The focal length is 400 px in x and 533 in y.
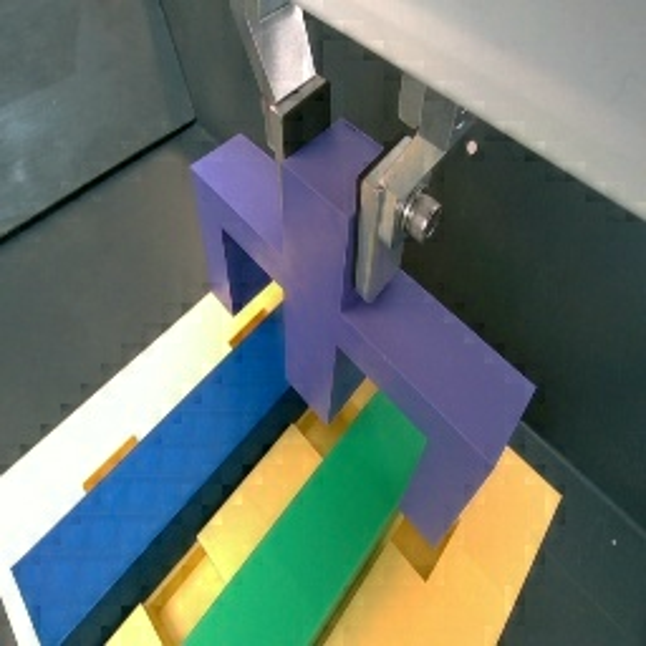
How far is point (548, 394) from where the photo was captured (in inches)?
10.98

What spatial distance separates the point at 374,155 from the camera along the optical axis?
0.136 meters

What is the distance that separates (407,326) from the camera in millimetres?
144

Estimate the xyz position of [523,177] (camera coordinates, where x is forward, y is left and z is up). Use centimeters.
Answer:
(24.9, -13.2, 6.9)

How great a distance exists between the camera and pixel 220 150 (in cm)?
19.1

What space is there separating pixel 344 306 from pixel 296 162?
0.136ft

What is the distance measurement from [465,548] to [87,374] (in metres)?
0.287

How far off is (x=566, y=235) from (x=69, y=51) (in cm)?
48.2

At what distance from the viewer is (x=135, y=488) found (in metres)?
0.188

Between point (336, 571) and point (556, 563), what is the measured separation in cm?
16.9

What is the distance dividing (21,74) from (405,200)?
45.4 centimetres

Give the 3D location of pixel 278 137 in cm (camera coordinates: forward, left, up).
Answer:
(13.0, 1.2, 4.6)

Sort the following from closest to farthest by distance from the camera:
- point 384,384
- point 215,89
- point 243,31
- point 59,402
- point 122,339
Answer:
point 243,31 → point 384,384 → point 59,402 → point 122,339 → point 215,89

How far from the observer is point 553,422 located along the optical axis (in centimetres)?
28.1

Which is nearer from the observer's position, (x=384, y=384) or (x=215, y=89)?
(x=384, y=384)

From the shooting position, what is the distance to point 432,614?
0.189 meters

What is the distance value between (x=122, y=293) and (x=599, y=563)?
15.51 inches

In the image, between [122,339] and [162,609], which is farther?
[122,339]

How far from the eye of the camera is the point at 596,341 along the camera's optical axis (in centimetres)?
24.8

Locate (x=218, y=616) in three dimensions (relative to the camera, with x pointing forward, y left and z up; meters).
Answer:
(0.162, 0.041, -0.092)

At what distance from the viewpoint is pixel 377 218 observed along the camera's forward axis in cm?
11.6

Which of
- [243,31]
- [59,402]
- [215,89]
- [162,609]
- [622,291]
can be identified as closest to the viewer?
[243,31]

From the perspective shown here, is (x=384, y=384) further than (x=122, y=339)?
No
